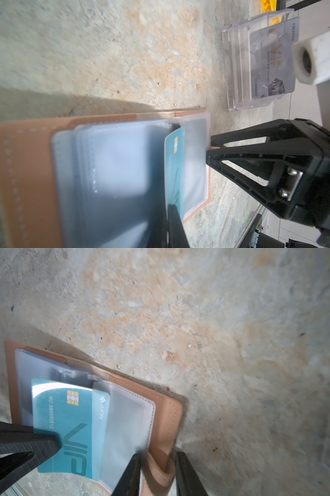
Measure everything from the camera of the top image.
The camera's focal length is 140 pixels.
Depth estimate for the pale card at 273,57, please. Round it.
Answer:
19 cm.
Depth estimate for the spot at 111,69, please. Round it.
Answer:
8 cm.
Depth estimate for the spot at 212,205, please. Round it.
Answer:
18 cm.
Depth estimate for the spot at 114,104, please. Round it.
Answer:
8 cm.
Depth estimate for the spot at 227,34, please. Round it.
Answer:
17 cm.
